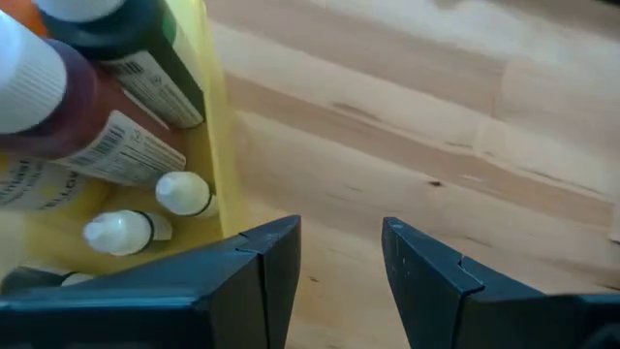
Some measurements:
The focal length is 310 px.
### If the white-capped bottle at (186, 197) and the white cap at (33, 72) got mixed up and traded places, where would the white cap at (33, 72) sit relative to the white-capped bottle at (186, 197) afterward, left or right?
Right.

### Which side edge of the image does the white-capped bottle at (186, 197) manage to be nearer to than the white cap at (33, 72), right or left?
Right.

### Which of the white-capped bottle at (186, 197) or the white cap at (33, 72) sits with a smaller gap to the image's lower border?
The white-capped bottle.

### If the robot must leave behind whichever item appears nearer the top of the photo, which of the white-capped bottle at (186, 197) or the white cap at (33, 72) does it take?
The white-capped bottle.

